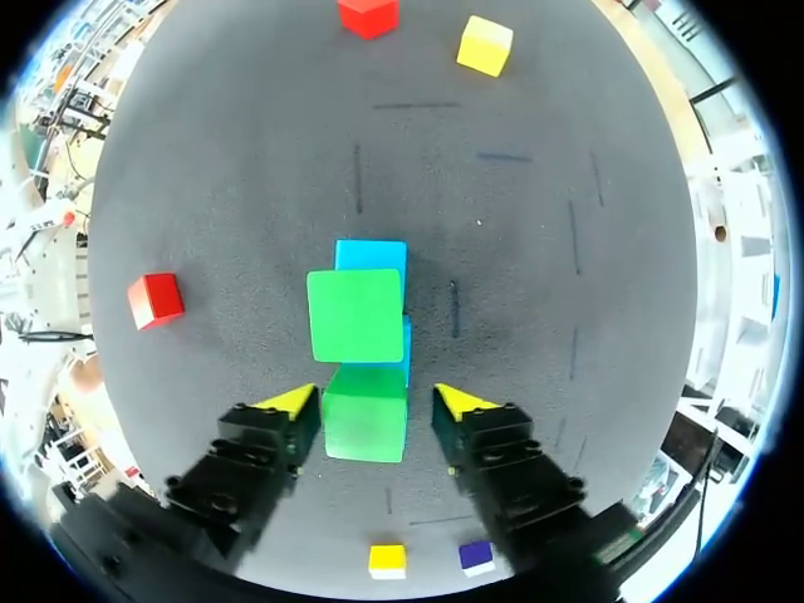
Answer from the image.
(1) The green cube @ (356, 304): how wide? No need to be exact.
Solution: 29 millimeters
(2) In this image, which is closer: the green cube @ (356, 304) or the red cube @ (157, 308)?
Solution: the green cube
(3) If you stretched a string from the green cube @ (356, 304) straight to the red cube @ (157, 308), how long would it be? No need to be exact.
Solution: 142 millimeters
